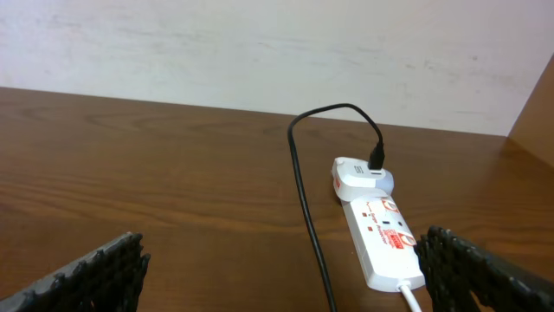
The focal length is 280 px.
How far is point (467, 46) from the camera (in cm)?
55.7
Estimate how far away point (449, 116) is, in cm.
63.6
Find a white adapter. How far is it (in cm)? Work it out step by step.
Pixel: (364, 185)
Endpoints: (356, 160), (400, 290)
Size in the image = √((400 − 356)² + (290 − 160)²) = 137 px
Actual size ≈ 15.8 cm
Distance from the camera = focal length × actual size ÷ size in the image = 280 × 15.8 ÷ 137 = 32.3 cm
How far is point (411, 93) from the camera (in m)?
0.61
